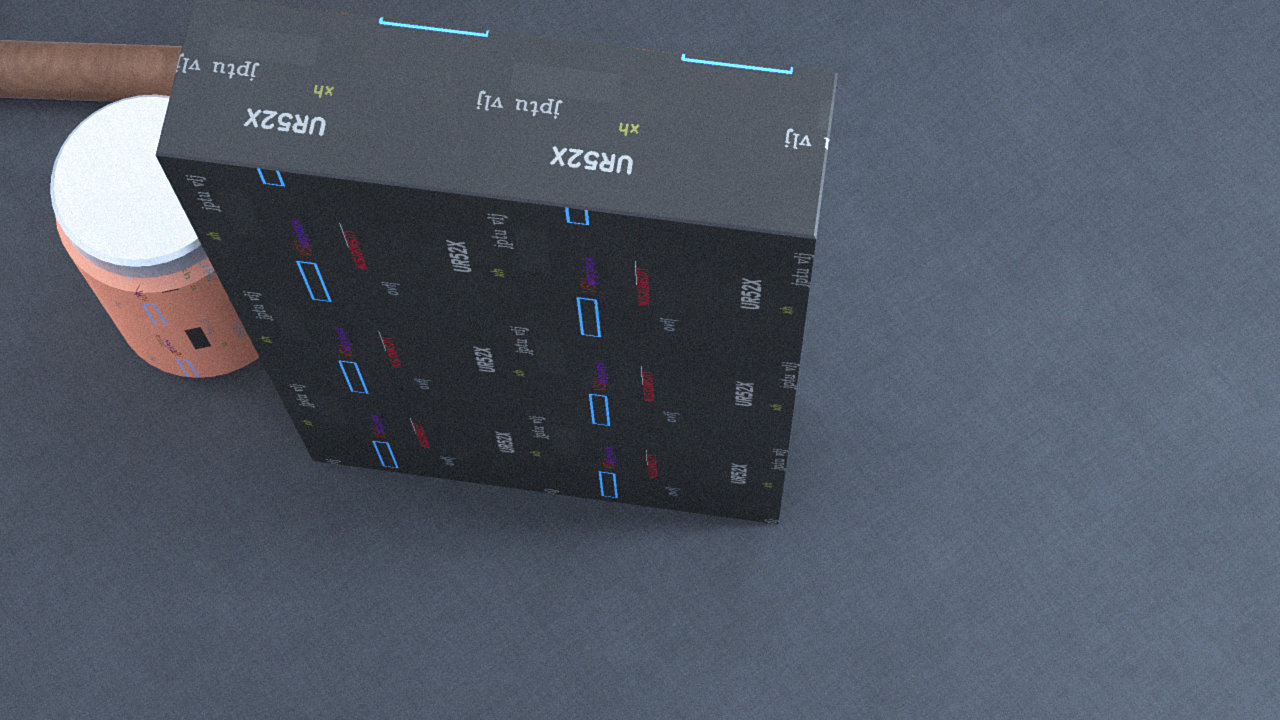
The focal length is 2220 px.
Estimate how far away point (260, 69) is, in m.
0.652
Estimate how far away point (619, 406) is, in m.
0.792
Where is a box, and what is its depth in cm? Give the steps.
Position in the image: (509, 247)
Endpoints: (187, 217), (807, 298)
Span in pixels = sqrt((807 - 187)**2 + (298 - 217)**2) = 625 px
Actual span ~ 19.2 cm
Depth = focal length * actual span / span in pixels = 2220 * 19.2 / 625 = 68.2 cm
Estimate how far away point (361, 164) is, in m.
0.641
